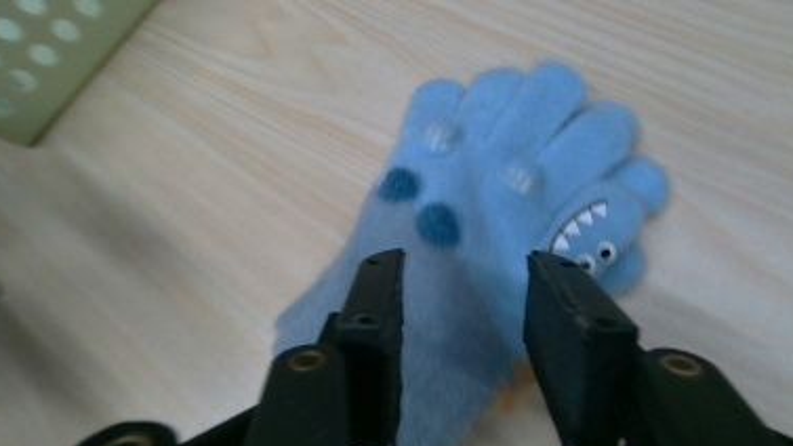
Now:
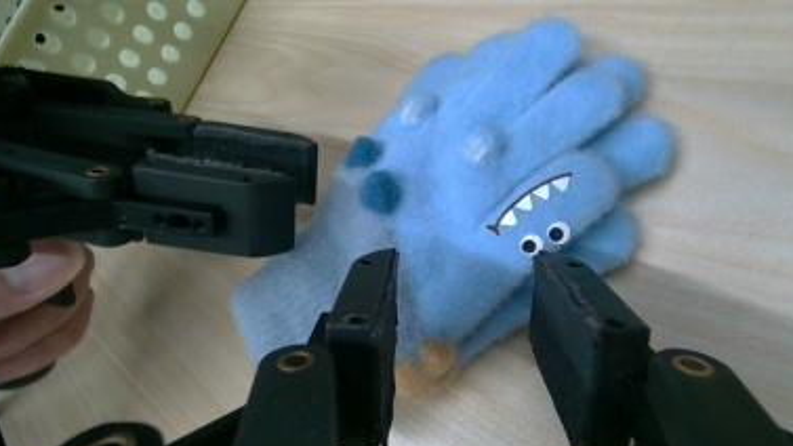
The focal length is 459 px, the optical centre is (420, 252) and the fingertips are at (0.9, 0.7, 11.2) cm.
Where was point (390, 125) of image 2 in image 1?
[420, 152]
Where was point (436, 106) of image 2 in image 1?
[462, 135]
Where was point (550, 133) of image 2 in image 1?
[577, 166]
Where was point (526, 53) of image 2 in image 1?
[544, 92]
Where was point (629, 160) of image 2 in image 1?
[642, 193]
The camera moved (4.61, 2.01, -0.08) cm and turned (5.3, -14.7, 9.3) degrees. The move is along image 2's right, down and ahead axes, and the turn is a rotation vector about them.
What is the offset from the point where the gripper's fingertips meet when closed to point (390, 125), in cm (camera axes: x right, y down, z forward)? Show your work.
Same point in image 1: (420, 152)
Lens distortion: small
Corrected for the turn = (420, 152) rotated by (-5.3, 14.7, -9.3) degrees = (526, 185)
Shift in x = 526 - 390 = 136 px
Pixels from centre = 526 - 420 = 106 px
Depth = (focal length * move right - pixels from centre * move ahead) / shift = (459 * 4.61 - 106 * (-0.08)) / 136 = (2115.99 - (-8.48)) / 136 = 2124.47 / 136 = 15.6 cm
Right of the camera = (x - centre x) * depth / focal length = (390 - 420) * 15.6 / 459 = -1.0 cm
Down from the camera = (y - centre y) * depth / focal length = (125 - 252) * 15.6 / 459 = -4.3 cm
Offset = (right, down, depth) - fingertips = (-1.0, -4.3, 15.6) - (0.9, 0.7, 11.2) = (-1.9, -5.0, 4.4) cm
Between the fingers? no
